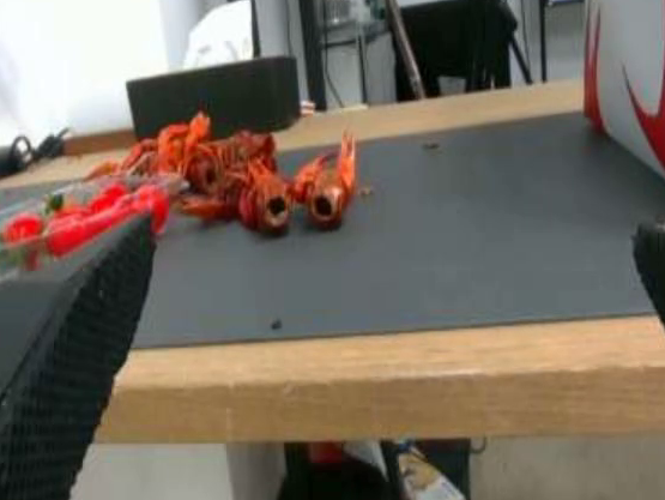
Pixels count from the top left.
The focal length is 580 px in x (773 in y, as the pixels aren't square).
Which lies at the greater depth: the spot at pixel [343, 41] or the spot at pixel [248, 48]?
the spot at pixel [343, 41]
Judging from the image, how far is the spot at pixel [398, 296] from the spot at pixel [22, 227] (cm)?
about 28.0 cm
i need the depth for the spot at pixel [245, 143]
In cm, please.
about 56.0 cm
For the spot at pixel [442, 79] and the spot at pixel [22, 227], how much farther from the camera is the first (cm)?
about 232.7 cm
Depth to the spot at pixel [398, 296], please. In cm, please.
about 28.8 cm
